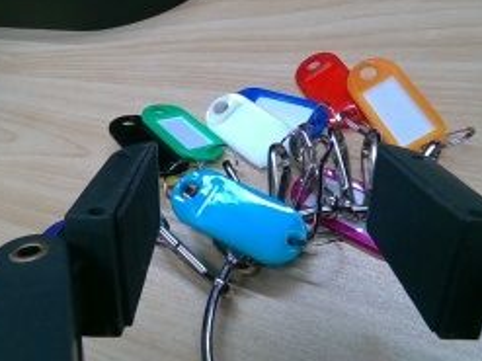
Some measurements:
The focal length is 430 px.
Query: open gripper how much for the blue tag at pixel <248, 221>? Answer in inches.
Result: I'd say 0.8 inches.
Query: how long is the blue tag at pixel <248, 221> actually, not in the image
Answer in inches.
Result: It measures roughly 1.9 inches.
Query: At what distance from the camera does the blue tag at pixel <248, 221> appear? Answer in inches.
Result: I'd say 5.4 inches.
